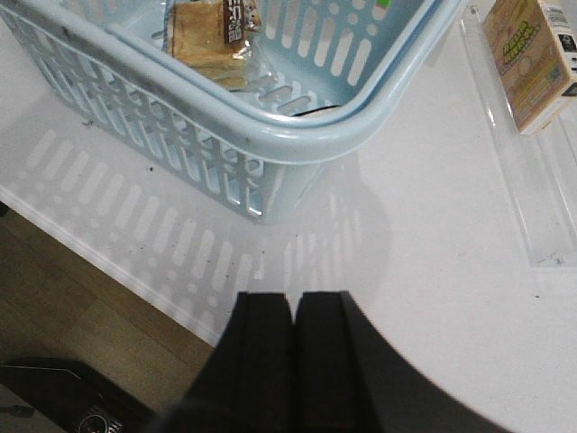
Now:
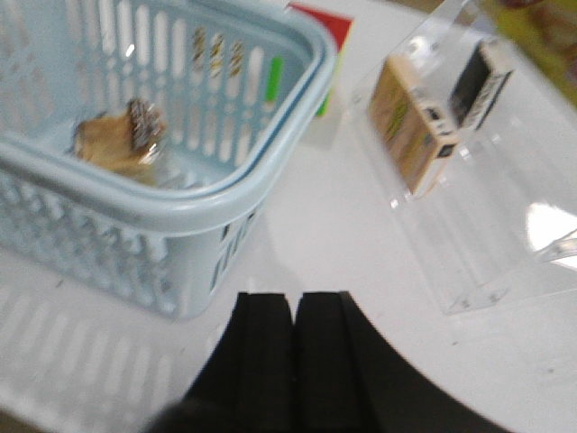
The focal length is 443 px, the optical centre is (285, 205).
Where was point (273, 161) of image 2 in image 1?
[397, 91]
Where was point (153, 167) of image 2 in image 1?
[245, 65]
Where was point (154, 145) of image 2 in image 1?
[248, 41]
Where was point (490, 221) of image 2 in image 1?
out of view
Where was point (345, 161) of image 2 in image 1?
[451, 81]
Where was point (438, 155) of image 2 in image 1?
[564, 93]
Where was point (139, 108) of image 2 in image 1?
out of view
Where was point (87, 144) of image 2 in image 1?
[180, 31]
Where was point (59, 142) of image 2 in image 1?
[152, 19]
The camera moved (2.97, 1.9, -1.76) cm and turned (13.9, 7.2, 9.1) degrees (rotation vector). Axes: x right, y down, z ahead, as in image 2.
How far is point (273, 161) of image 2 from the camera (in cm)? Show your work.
Match in image 1: (397, 91)
Lens distortion: small
Corrected for the turn = (397, 91) rotated by (-13.9, -7.2, -9.1) degrees = (327, 191)
Parallax in x = 327 - 273 = 54 px
Pixels from centre = 327 - 285 = 42 px
Depth = (focal length * move right - pixels from centre * move ahead) / parallax = (443 * 2.97 - 42 * (-1.76)) / 54 = (1315.71 - (-73.92)) / 54 = 1389.63 / 54 = 25.7 cm
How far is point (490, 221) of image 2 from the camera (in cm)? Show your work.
Match in image 1: out of view, so can't triangulate
Depth ≈ 51.2 cm
